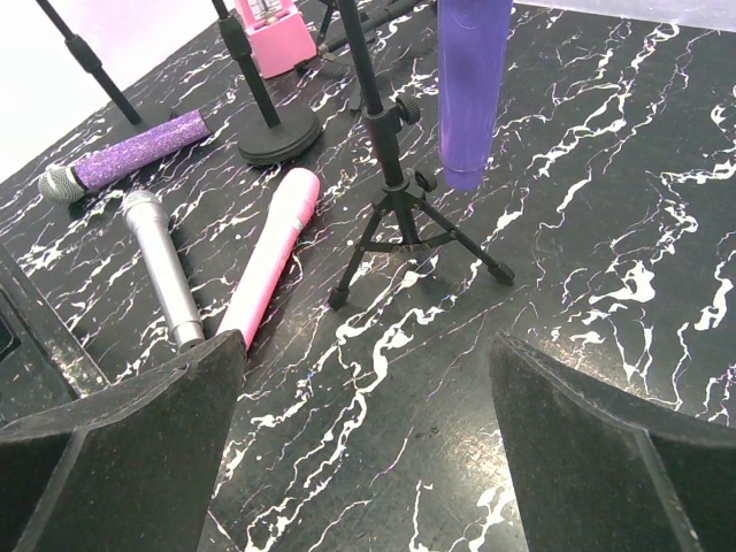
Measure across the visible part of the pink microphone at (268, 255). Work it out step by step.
Physical span ≈ 3.4 cm
Opposite edges: (254, 248), (285, 263)
Span in the image = √((285 - 254)² + (263 - 248)²) = 34 px
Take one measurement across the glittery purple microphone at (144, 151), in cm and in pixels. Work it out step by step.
Physical span ≈ 23.4 cm
Opposite edges: (41, 192), (206, 127)
Span in the image = √((206 - 41)² + (192 - 127)²) = 177 px
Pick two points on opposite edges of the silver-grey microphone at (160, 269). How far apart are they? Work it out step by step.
Physical span ≈ 3.3 cm
Opposite edges: (149, 274), (180, 262)
Span in the image = √((180 - 149)² + (274 - 262)²) = 33 px
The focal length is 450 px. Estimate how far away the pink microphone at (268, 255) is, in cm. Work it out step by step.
Distance from the camera = focal length · physical span / span in the image = 450 · 3.4 / 34 = 45.0 cm
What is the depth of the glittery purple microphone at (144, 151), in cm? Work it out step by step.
Distance from the camera = focal length · physical span / span in the image = 450 · 23.4 / 177 = 59.5 cm
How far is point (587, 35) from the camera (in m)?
0.552
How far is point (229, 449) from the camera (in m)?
0.372
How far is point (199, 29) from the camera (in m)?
0.846
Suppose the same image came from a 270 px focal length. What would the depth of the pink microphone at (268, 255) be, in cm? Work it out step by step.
Distance from the camera = focal length · physical span / span in the image = 270 · 3.4 / 34 = 27.0 cm
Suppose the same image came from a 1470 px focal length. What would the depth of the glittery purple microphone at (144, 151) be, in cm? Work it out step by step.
Distance from the camera = focal length · physical span / span in the image = 1470 · 23.4 / 177 = 194.3 cm
